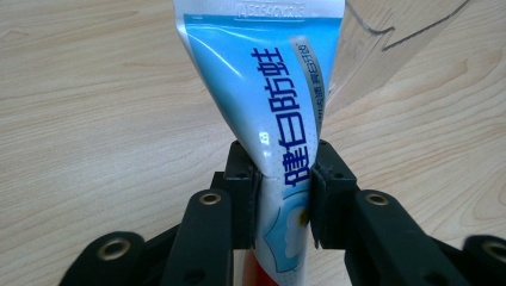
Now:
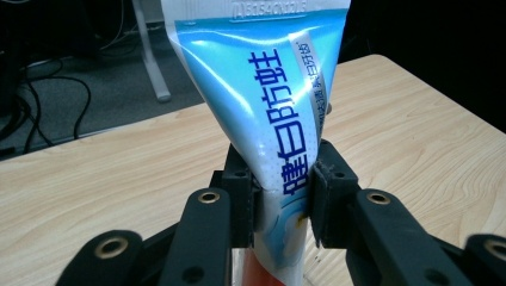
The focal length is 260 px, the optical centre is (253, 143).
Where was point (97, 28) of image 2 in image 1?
out of view
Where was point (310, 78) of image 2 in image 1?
moved
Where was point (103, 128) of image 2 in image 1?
out of view
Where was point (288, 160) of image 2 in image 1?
moved
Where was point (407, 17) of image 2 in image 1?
out of view
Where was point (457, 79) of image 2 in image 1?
out of view
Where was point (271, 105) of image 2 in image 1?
moved
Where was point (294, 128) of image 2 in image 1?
moved
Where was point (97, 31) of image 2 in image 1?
out of view
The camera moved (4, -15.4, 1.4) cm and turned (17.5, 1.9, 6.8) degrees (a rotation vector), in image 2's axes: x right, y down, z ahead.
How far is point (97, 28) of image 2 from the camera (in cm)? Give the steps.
Match in image 1: out of view, so can't triangulate
Depth by eye ≈ 154.6 cm
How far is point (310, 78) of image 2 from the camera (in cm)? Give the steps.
Match in image 1: it moved, so can't triangulate
Depth by eye ≈ 8.7 cm
